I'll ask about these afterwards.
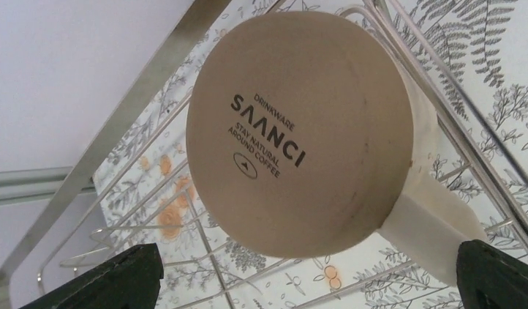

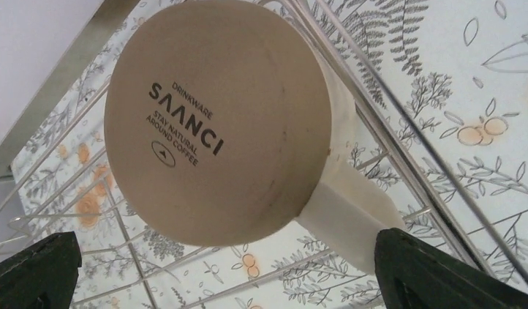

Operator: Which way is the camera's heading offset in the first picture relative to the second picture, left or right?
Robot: left
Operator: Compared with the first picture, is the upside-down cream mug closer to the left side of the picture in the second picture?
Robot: yes
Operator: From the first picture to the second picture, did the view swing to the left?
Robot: no
